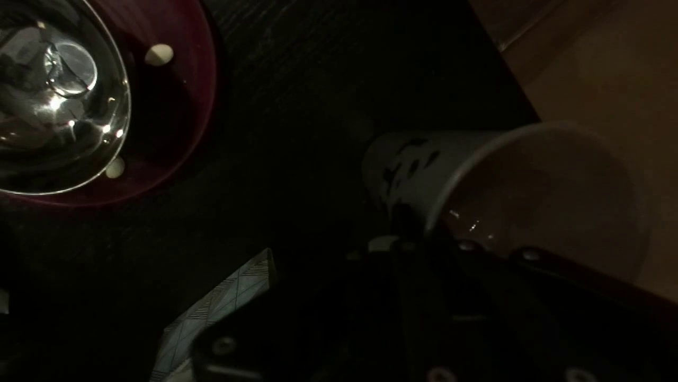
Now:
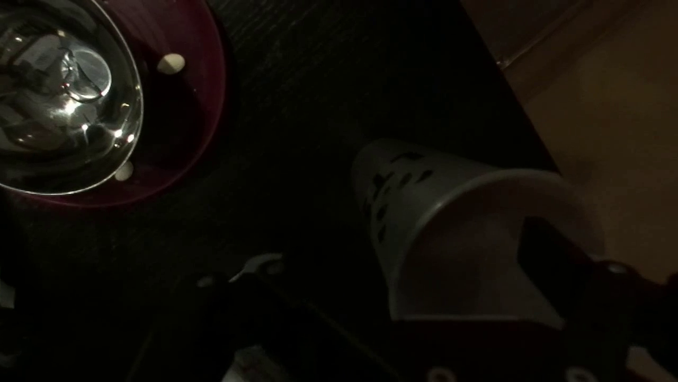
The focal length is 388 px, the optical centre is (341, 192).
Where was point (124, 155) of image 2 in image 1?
[113, 151]
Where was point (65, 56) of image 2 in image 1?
[48, 50]
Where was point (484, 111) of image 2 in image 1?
[483, 95]
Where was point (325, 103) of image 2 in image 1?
[320, 92]
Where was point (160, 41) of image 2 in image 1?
[147, 31]
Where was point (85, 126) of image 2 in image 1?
[71, 122]
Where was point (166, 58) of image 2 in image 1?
[153, 49]
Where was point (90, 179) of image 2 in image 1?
[78, 177]
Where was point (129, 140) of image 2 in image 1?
[118, 135]
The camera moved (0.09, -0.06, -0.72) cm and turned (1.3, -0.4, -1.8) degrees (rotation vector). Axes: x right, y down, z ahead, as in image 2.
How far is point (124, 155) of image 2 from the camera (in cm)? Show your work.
Match in image 1: (113, 151)
Lens distortion: small
Corrected for the turn = (113, 151) rotated by (-1.3, 0.4, 1.8) degrees = (118, 153)
Shift in x = 118 − 124 = -6 px, too small to triangulate
Depth by eye ≈ 21.8 cm
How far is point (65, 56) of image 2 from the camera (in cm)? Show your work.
Match in image 1: (48, 50)
Lens distortion: small
Corrected for the turn = (48, 50) rotated by (-1.3, 0.4, 1.8) degrees = (59, 52)
Shift in x = 59 − 65 = -6 px, too small to triangulate
Depth by eye ≈ 24.7 cm
